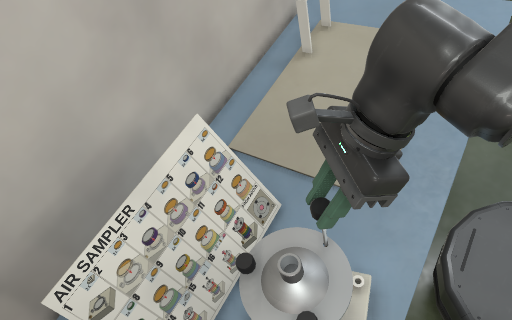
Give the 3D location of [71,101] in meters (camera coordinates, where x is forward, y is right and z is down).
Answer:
(0.741, -0.358, -0.113)

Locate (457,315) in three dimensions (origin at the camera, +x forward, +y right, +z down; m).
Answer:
(1.176, 0.620, 0.478)

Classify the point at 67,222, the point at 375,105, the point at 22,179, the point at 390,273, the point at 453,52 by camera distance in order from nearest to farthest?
the point at 453,52, the point at 375,105, the point at 22,179, the point at 390,273, the point at 67,222

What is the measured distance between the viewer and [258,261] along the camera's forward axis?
56.5cm

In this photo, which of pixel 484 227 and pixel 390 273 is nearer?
pixel 390 273

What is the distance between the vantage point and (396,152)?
1.245 feet

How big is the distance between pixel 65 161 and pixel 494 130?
0.743 meters

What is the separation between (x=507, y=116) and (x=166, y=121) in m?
0.831

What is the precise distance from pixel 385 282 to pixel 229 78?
2.380ft

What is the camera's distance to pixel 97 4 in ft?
2.384

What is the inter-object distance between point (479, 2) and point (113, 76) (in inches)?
44.47

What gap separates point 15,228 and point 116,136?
26.9 centimetres

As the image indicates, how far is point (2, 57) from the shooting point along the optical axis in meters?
0.614

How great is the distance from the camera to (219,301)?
2.573 ft

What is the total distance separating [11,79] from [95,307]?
0.404 metres

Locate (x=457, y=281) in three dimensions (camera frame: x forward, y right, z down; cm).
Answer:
(120.4, 63.5, 38.3)

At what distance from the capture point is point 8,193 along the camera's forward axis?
0.690 m

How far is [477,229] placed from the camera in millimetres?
1288

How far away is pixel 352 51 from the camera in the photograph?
117.8cm

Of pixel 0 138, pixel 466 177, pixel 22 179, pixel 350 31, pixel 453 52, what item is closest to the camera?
pixel 453 52

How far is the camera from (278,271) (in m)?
0.526

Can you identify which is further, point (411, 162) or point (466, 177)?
point (466, 177)
